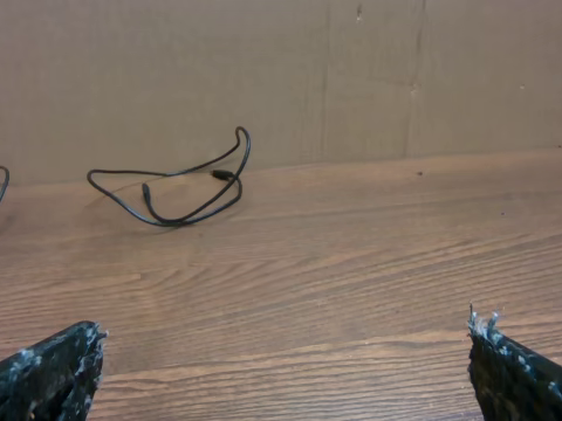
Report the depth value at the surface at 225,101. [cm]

About 57.1 centimetres.

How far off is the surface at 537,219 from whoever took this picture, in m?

About 0.465 metres.

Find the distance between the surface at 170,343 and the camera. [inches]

About 12.4 inches.

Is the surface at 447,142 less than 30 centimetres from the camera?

Nope.

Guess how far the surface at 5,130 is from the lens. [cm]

About 55.0 centimetres.

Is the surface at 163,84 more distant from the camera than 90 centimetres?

Nope.

